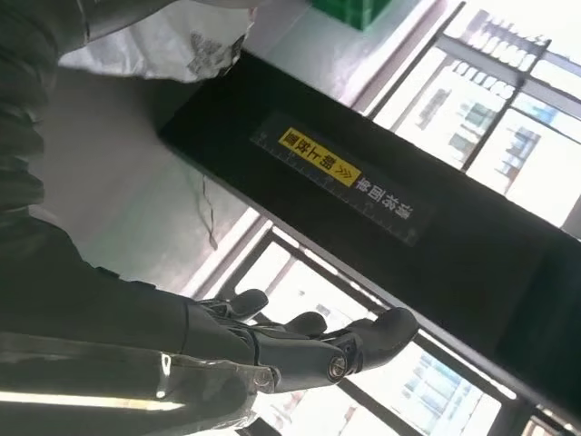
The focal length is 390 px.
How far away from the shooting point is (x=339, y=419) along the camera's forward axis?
1.499 metres

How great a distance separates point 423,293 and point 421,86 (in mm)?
1634

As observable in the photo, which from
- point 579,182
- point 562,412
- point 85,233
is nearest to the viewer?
point 562,412

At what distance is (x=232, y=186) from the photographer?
1.133 ft

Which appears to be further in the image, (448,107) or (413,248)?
(448,107)

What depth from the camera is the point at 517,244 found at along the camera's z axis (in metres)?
0.299

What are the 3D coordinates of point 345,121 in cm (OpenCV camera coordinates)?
(5.0, -8.7, 35.0)

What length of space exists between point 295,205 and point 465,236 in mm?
140

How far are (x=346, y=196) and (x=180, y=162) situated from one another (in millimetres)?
199

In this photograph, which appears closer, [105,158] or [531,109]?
[105,158]

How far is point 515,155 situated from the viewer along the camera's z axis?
1.615m

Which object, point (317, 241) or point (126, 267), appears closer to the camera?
point (317, 241)

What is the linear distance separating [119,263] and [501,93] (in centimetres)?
177.9

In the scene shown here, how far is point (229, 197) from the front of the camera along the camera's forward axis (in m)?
0.577

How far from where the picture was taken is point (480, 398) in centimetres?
146.1

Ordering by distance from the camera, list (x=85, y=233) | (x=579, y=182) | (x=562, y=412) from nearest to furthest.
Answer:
(x=562, y=412), (x=85, y=233), (x=579, y=182)

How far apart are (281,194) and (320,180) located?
0.117 feet

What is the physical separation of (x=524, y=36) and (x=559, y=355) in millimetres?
1958

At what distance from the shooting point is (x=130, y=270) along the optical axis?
0.484 metres

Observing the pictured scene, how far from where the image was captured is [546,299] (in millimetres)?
285

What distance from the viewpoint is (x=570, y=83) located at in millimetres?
1659

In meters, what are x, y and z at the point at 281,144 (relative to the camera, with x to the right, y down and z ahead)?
(-0.007, -0.065, 0.350)

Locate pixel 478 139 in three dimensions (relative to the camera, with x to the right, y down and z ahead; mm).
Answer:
(811, -338, 1636)
